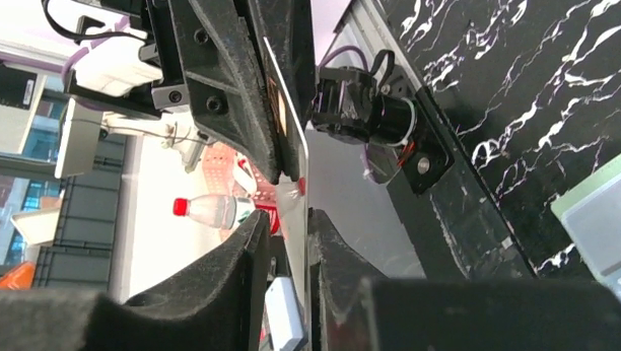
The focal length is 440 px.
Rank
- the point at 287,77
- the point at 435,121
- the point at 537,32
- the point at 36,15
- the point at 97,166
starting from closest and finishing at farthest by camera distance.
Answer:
the point at 287,77
the point at 537,32
the point at 435,121
the point at 36,15
the point at 97,166

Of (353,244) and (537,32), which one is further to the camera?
(353,244)

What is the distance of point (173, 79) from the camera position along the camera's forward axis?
0.205m

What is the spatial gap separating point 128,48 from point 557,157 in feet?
1.297

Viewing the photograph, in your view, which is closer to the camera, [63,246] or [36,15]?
[36,15]

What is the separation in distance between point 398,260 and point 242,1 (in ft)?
1.512

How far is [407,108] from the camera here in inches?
21.99

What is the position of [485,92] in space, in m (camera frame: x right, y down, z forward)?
(0.192, -0.091, 0.480)

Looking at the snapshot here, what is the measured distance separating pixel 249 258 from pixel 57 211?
8.654 ft

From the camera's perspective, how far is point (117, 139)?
2.812m

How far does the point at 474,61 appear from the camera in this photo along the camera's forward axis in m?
0.501

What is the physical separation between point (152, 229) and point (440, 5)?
2284mm

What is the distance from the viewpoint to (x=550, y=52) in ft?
1.363

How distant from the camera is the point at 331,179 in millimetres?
754

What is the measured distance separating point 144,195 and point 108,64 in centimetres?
235.5

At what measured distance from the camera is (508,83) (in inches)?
17.89

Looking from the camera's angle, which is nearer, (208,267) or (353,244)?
(208,267)

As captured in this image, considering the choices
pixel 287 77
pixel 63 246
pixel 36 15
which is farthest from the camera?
pixel 63 246

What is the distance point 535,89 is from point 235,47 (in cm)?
37.0

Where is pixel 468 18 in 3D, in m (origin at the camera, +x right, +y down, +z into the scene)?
(0.189, -0.188, 0.521)

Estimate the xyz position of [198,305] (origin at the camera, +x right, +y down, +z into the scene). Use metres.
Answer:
(-0.016, 0.019, 0.064)

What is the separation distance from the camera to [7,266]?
2572 mm

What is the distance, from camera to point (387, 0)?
2.260 feet
